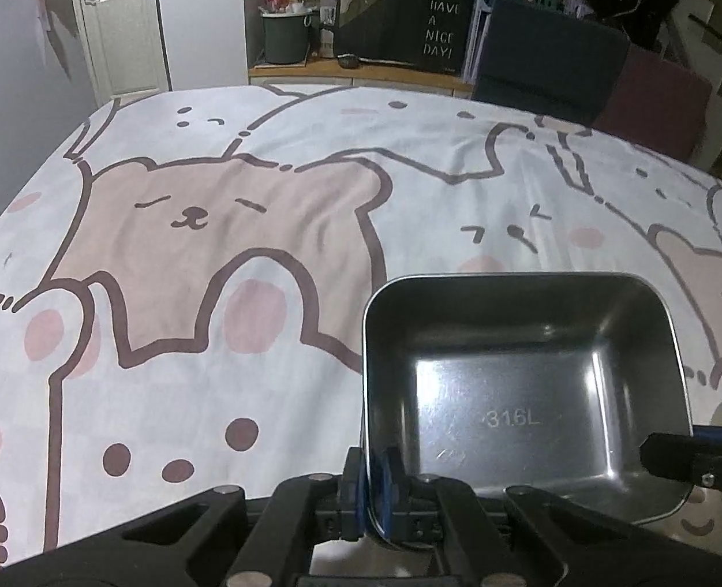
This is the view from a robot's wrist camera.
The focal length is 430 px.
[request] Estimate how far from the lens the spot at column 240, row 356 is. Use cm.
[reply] Measured from the camera, the spot at column 240, row 356 is 27.1 cm away.
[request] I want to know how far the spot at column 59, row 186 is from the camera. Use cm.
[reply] The distance from the camera to the spot at column 59, row 186 is 40.3 cm.
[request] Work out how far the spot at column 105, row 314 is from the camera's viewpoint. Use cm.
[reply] The range from the camera to the spot at column 105, row 314 is 28.7 cm.
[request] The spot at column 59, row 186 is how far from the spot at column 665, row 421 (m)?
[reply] Straight-line distance, the spot at column 665, row 421 to the spot at column 59, row 186: 0.573 m.
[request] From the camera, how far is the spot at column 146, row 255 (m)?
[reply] The spot at column 146, row 255 appears at a camera distance of 0.329 m.
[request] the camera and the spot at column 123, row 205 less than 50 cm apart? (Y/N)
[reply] Y.
